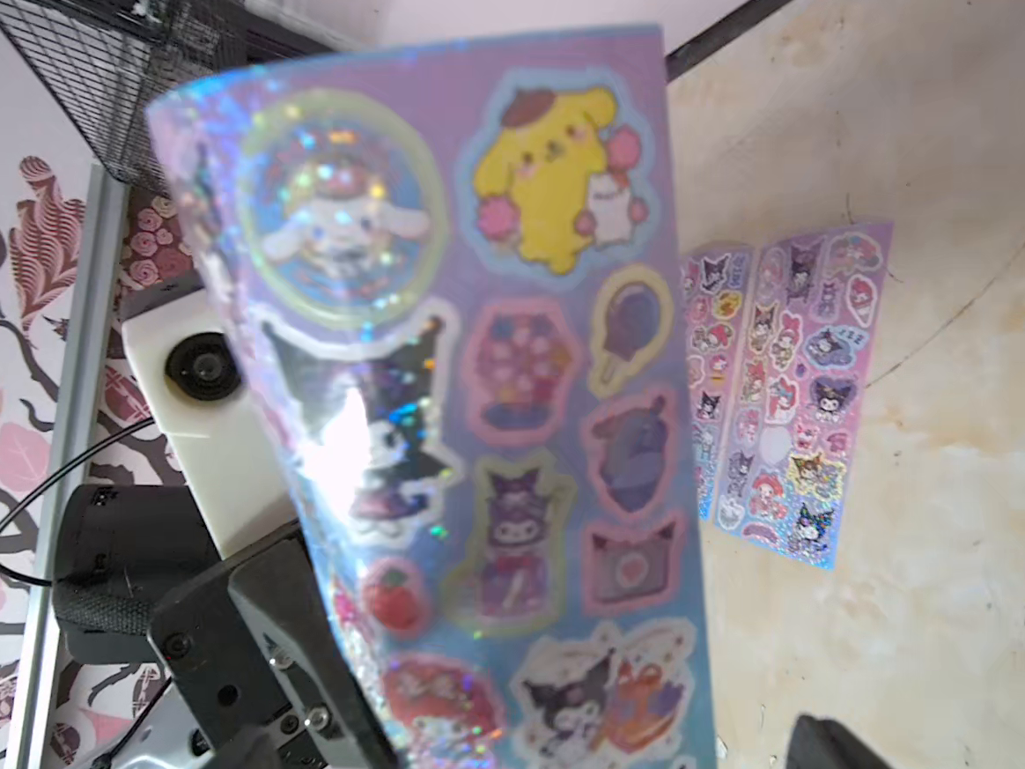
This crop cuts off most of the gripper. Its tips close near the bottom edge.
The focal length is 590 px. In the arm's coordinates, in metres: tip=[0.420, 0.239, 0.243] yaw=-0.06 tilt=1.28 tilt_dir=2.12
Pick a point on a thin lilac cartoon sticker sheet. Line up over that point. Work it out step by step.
Thin lilac cartoon sticker sheet: at (426, 202)
Spot straight below the gripper: (587, 755)
Gap right in the picture ≈ 0.042 m, ignoring height (the point only appears left of the landing spot because of the viewpoint)
Gap up in the picture ≈ 0.058 m
Picture right, in the arm's axes = (cos(yaw), sin(yaw)) = (cos(-0.06), sin(-0.06)) = (0.998, -0.060)
Picture up, in the arm's axes = (-sin(yaw), cos(yaw)) = (0.060, 0.998)
Move = gap right · picture right + gap up · picture up = 0.042 · (0.998, -0.060) + 0.058 · (0.060, 0.998) = (0.045, 0.055) m
Goal = tip + move = (0.420, 0.239) + (0.045, 0.055) = (0.465, 0.294) m
Length of the move = √(0.045² + 0.055²) = 0.071 m
Lined up to begin with (within 0.02 m)? 0.071 ≥ 0.02, so no
